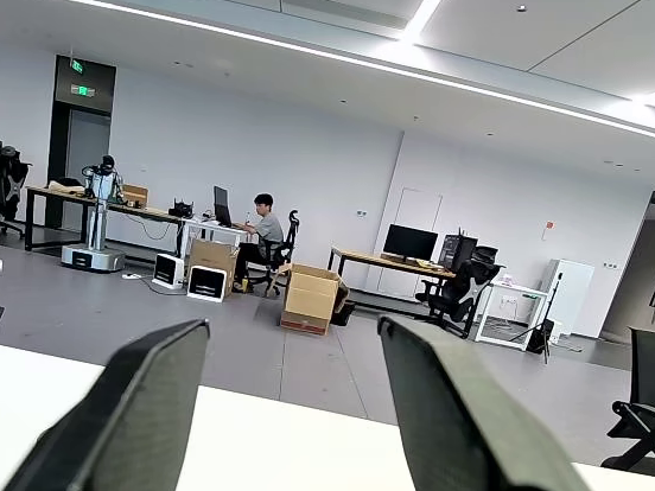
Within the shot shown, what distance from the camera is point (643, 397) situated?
1.136 m

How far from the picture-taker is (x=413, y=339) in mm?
76

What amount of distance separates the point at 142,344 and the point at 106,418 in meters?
0.020

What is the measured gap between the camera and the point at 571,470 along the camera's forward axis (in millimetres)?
51

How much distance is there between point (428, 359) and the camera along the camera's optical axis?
0.228ft

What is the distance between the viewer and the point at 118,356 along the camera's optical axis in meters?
0.066

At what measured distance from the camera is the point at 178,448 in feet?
0.240

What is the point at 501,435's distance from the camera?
55 mm

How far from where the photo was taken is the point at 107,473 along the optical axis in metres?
0.048

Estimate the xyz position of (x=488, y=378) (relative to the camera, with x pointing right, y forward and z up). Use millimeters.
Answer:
(29, 66, -25)

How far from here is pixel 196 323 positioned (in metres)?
0.091

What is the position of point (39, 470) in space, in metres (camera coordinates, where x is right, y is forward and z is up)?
(-0.040, 0.044, -0.031)

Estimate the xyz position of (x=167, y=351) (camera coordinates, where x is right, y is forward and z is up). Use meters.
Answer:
(-0.033, 0.070, -0.022)
